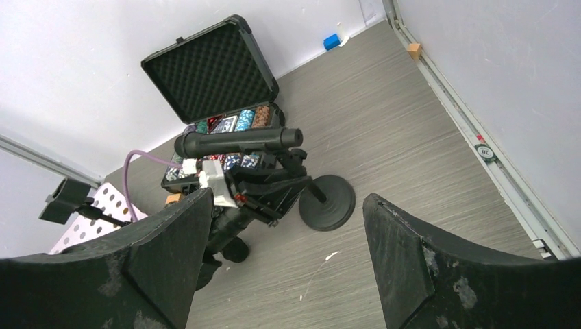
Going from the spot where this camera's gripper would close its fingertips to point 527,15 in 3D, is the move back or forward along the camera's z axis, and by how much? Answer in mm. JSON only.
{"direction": "forward", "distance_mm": 146}

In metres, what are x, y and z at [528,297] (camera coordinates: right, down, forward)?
(0.041, 0.023, 0.050)

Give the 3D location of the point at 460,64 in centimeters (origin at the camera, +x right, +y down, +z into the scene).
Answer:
(29.8, -17.8, 51.9)

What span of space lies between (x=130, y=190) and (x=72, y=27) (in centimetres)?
48.9

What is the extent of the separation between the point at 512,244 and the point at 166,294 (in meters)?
0.465

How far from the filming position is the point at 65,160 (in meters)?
1.042

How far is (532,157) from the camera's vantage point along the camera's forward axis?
16.28 inches

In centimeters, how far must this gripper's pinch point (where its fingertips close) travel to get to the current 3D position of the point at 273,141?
26.0

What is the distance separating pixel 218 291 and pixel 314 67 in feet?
1.986

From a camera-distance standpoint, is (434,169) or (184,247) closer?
(184,247)

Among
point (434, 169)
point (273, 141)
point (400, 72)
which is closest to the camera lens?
point (273, 141)

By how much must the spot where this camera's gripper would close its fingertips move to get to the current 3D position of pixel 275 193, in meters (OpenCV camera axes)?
(-0.023, 0.027, 0.317)

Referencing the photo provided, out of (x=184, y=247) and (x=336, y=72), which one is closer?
(x=184, y=247)

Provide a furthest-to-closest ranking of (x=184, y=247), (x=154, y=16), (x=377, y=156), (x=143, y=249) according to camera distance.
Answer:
(x=154, y=16), (x=377, y=156), (x=184, y=247), (x=143, y=249)

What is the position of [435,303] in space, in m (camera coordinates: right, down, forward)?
(0.037, 0.036, 0.076)

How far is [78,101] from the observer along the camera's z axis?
87.5 cm

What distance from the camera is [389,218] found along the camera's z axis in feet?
0.364

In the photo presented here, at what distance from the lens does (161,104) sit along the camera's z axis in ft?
3.013

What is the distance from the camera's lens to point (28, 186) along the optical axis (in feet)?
3.122

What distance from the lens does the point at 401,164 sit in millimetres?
543

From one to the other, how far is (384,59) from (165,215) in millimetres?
697

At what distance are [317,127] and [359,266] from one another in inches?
12.98

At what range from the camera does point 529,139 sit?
0.398 m

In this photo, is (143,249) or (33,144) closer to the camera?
(143,249)

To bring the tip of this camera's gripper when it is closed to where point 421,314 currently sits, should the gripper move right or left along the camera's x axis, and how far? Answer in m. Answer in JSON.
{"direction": "right", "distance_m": 0.040}

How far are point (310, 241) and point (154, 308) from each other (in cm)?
48.5

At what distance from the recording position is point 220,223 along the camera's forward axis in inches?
18.39
